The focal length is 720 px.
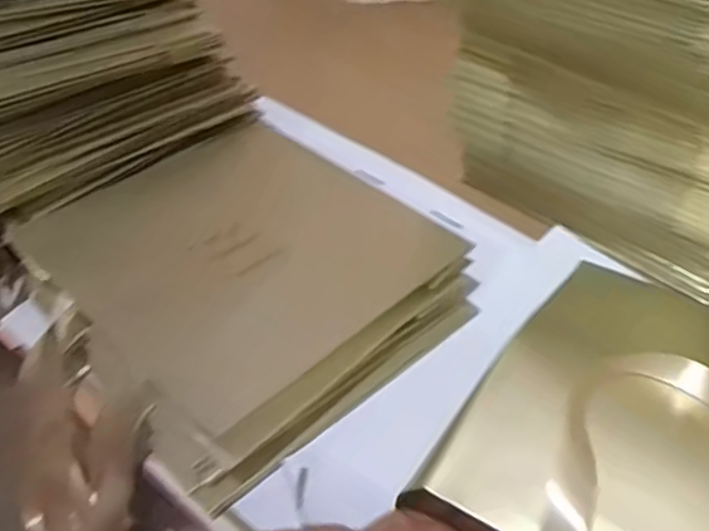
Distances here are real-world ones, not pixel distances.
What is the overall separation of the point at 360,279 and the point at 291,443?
5.99 inches

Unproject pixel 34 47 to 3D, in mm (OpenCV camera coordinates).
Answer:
(-281, -193, 658)

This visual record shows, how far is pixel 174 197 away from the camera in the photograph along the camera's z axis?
0.691 meters

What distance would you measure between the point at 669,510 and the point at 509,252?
1.106 feet

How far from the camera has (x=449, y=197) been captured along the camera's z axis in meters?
0.799

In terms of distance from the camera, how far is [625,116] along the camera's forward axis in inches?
23.43

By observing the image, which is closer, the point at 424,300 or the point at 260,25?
the point at 424,300

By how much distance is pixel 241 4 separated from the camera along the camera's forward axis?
3.499ft

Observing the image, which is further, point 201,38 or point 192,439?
point 201,38

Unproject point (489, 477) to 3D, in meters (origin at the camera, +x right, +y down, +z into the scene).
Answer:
(0.088, 0.138, 0.461)

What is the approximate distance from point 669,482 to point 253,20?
807 millimetres

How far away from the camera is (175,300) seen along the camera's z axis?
0.634m

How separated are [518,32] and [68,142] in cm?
41.8

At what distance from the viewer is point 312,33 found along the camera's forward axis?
3.289ft

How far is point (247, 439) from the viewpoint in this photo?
1.831 ft

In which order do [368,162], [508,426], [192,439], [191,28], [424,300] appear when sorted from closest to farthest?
[508,426] < [192,439] < [424,300] < [191,28] < [368,162]

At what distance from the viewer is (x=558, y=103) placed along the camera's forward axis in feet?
2.101

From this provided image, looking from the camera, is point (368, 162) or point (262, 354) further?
point (368, 162)

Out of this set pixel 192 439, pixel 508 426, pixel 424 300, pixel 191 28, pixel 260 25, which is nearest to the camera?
pixel 508 426

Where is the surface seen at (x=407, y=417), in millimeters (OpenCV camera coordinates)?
(47, 135, 633)

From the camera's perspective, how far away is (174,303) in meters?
0.634

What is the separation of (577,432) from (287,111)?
1.801 ft

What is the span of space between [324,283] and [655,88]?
0.315m
